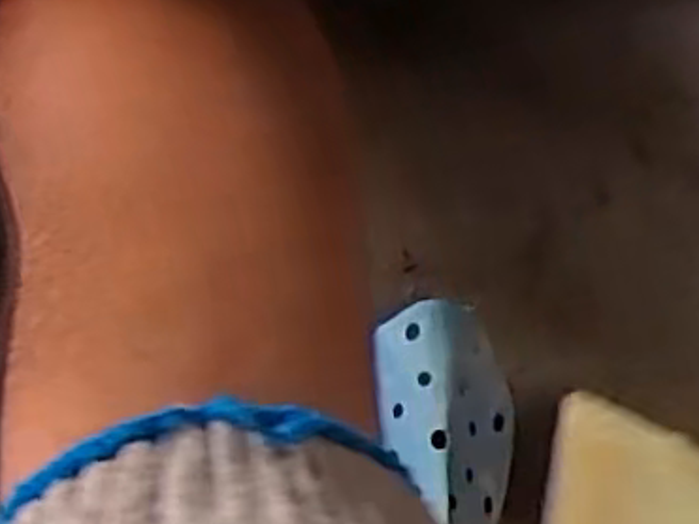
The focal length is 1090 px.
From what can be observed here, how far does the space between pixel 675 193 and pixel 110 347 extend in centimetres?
56.2

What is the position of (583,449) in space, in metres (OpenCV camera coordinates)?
(0.025, 0.020, 0.120)

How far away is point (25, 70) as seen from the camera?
256 millimetres

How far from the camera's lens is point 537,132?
0.660 m

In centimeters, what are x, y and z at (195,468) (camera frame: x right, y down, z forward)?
(-1.7, 2.3, 11.9)

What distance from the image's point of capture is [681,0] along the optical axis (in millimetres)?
690

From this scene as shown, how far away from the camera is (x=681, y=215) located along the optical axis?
65.8 centimetres

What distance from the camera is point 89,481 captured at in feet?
0.389

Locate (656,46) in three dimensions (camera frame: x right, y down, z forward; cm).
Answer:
(18.8, -13.3, 67.9)

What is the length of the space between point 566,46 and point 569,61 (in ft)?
0.033

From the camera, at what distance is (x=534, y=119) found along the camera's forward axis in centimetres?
66.2

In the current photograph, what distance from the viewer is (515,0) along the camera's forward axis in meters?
0.677

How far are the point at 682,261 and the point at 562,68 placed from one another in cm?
13.6

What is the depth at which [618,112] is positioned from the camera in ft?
2.182

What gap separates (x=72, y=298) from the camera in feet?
0.535
